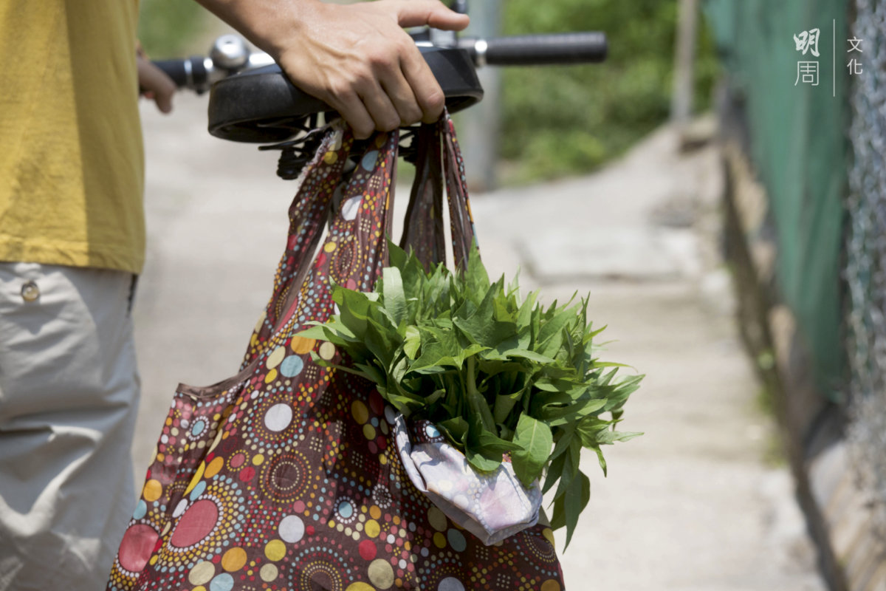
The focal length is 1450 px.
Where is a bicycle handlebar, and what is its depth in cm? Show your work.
Pixel: (479, 53)
Opposite edges: (156, 63), (603, 46)
Size in the image = sqrt((603 - 156)**2 + (63 - 46)**2) = 447 px
True size ~ 45.9 cm
Distance from the camera = focal length * true size / size in the image = 1450 * 45.9 / 447 = 148.9 cm
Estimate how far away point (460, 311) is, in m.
1.057
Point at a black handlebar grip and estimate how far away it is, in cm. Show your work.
Pixel: (544, 49)
Opposite edges: (477, 52), (606, 45)
Size in the image = sqrt((606 - 477)**2 + (52 - 45)**2) = 129 px
True size ~ 13.3 cm
Distance from the camera = focal length * true size / size in the image = 1450 * 13.3 / 129 = 149.5 cm
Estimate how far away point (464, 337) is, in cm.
105.0
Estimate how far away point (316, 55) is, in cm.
115.1
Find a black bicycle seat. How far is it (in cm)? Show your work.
Pixel: (292, 106)
Opposite edges: (209, 114), (475, 74)
Size in the image = sqrt((475 - 209)**2 + (114 - 74)**2) = 269 px
True size ~ 22.1 cm
Distance from the camera = focal length * true size / size in the image = 1450 * 22.1 / 269 = 119.1 cm
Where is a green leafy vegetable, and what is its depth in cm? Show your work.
Pixel: (486, 371)
Opposite edges: (337, 287), (624, 440)
Size in the image = sqrt((624 - 337)**2 + (440 - 287)**2) = 325 px
True size ~ 24.0 cm
Distance from the camera = focal length * true size / size in the image = 1450 * 24.0 / 325 = 107.1 cm
